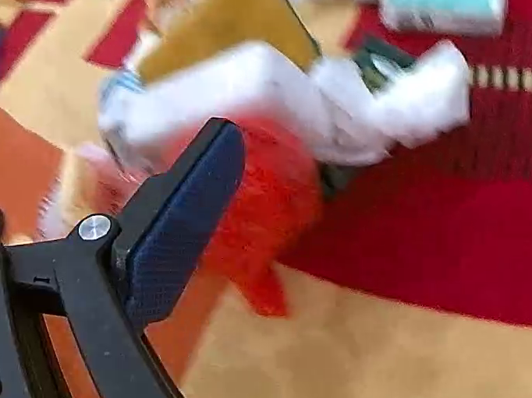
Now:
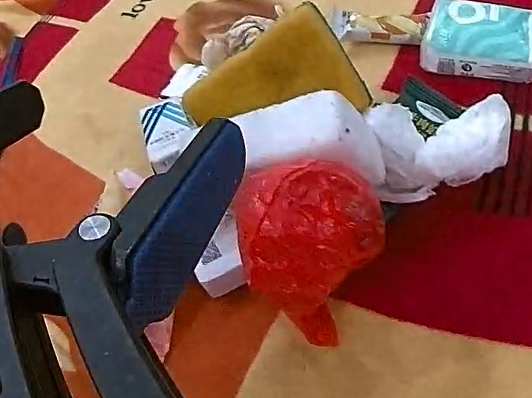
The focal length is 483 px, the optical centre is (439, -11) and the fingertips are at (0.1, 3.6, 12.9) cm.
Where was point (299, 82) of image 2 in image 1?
[243, 40]
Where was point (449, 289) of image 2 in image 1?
[407, 256]
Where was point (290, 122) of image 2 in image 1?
[223, 79]
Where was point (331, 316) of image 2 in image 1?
[281, 285]
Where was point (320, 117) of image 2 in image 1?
[248, 70]
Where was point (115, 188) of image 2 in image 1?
[75, 160]
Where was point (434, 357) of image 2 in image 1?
[389, 329]
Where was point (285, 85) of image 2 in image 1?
[230, 44]
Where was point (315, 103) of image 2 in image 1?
[244, 57]
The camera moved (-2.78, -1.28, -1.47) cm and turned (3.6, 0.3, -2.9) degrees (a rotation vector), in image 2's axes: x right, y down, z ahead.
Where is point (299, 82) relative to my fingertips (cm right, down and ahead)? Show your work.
Match in image 1: (243, 40)
Lens distortion: too large to triangulate
Depth by eye ≈ 23.8 cm
Right of the camera ≈ -7.2 cm
Down from the camera ≈ 4.8 cm
Offset = (right, down, depth) - fingertips = (-7.2, 4.8, 23.8) - (0.1, 3.6, 12.9) = (-7.3, 1.2, 10.9) cm
Between the fingers? no
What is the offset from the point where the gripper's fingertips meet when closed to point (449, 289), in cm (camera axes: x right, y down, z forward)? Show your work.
Match in image 1: (407, 256)
Lens distortion: too large to triangulate
Depth by eye ≈ 20.3 cm
Right of the camera ≈ 0.5 cm
Down from the camera ≈ 14.7 cm
Offset = (right, down, depth) - fingertips = (0.5, 14.7, 20.3) - (0.1, 3.6, 12.9) = (0.4, 11.1, 7.4) cm
Between the fingers? no
